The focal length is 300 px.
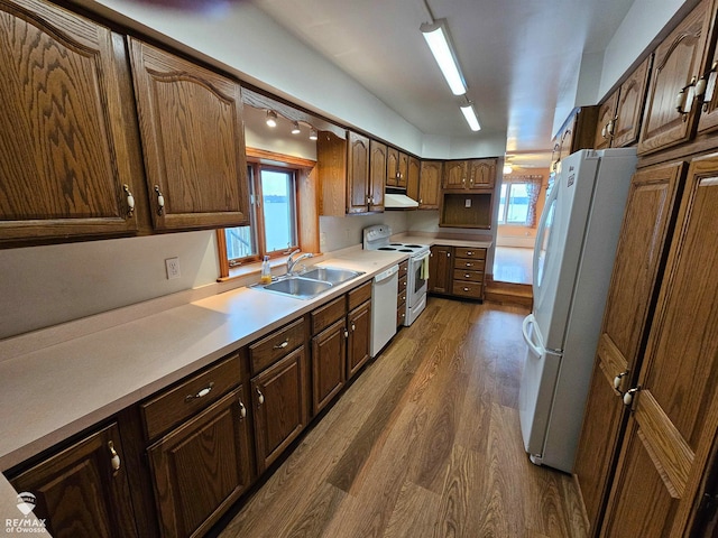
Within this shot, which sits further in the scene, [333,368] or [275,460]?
[333,368]

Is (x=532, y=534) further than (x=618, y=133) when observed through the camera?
No

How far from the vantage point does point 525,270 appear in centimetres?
594

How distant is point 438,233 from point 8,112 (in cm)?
476

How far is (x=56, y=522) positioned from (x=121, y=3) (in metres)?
1.61

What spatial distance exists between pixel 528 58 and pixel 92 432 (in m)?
3.03

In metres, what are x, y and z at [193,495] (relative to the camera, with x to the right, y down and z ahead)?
(-0.66, 0.91, 1.18)

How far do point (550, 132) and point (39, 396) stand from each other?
5609 mm

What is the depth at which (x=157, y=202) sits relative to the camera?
3.89ft

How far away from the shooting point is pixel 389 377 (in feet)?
8.60

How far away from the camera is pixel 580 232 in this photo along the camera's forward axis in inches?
55.7

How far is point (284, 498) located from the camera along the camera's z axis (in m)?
1.55

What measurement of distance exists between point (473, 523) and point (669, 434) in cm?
105

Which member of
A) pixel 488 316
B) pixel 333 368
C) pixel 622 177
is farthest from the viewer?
pixel 488 316

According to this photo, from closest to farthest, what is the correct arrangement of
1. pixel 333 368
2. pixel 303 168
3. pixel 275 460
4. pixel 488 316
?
pixel 275 460 → pixel 333 368 → pixel 303 168 → pixel 488 316

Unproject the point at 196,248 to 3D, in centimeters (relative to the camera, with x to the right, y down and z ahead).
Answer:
(-95, -12, 173)

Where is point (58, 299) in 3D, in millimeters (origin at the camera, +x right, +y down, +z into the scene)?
(-1219, 125, 1205)

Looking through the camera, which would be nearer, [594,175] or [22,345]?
[22,345]

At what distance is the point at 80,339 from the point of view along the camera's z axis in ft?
4.09

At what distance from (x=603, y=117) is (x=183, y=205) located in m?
2.62

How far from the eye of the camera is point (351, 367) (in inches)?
94.0

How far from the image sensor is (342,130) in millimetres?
2432

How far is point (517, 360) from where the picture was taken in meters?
2.93
